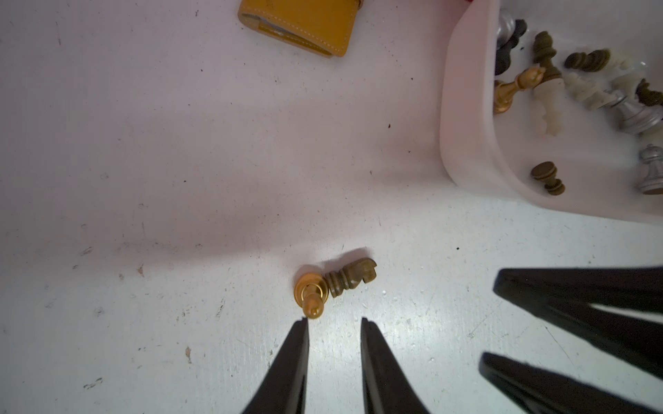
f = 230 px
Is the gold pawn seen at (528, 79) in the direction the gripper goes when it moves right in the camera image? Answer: yes
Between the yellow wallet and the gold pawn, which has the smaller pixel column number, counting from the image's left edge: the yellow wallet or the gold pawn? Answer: the yellow wallet
